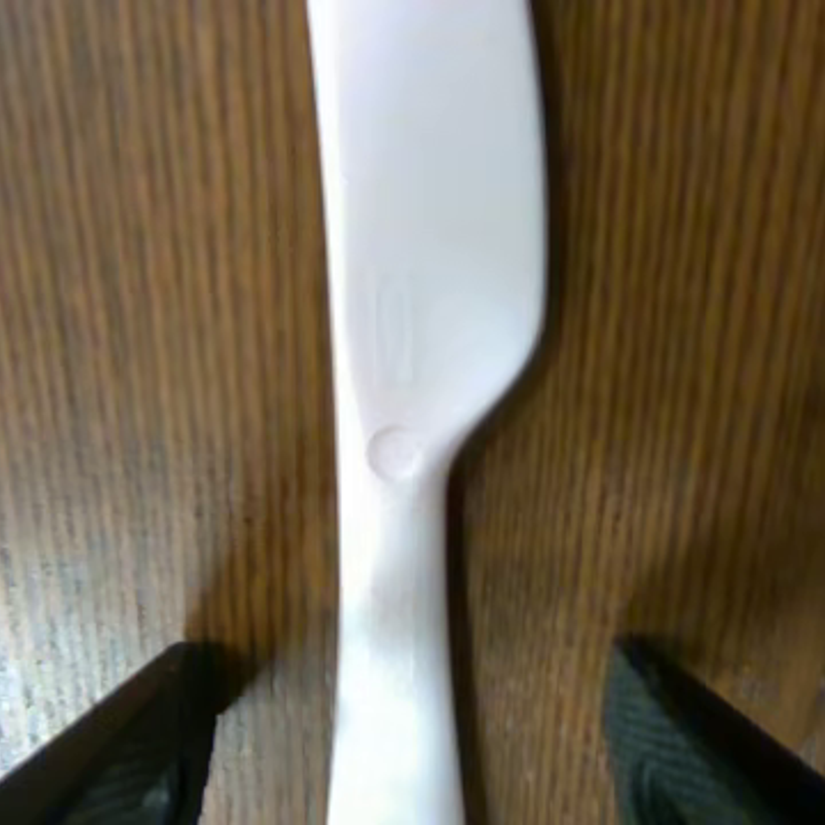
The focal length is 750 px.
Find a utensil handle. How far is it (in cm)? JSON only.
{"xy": [395, 748], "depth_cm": 9.8}
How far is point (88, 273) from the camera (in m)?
0.081
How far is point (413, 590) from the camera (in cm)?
9.1
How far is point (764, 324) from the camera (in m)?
0.084
